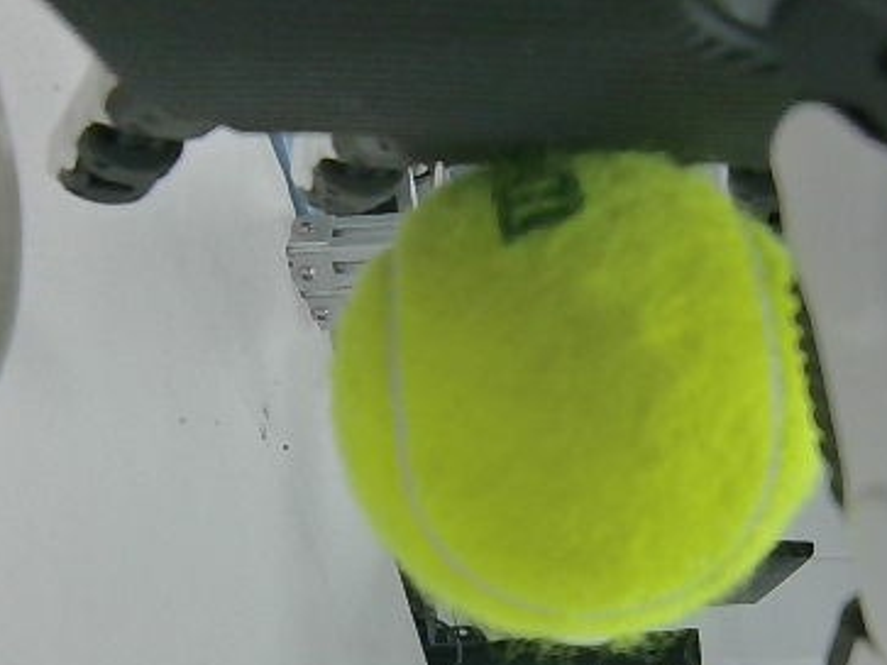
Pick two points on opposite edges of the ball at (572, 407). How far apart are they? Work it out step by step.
Physical size ≈ 5.3 cm
Opposite edges: (536, 156), (606, 640)
Size in the image = √((606 - 536)² + (640 - 156)²) = 489 px
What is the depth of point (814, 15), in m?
0.07
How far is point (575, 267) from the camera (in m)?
0.11
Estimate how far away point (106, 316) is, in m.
0.42
